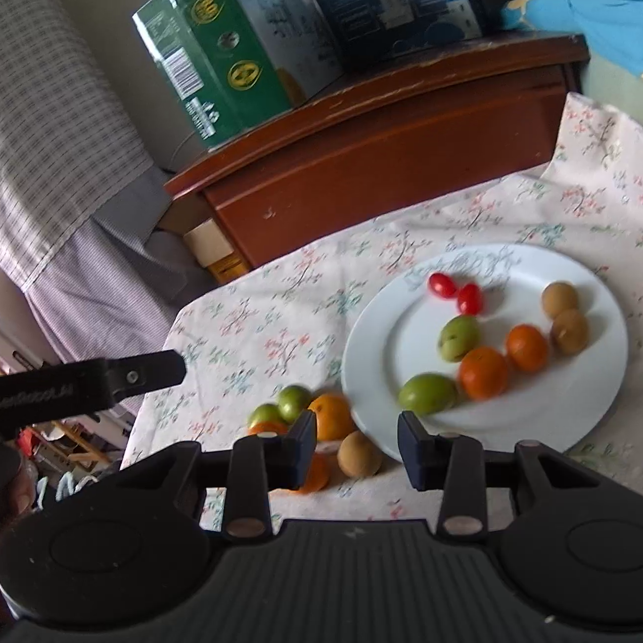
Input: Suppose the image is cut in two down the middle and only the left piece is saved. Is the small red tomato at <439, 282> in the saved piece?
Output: no
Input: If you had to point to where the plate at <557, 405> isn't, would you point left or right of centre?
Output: left
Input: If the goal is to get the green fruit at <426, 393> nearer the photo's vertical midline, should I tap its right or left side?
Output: right
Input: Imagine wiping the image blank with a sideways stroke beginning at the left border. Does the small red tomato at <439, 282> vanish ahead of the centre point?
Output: no
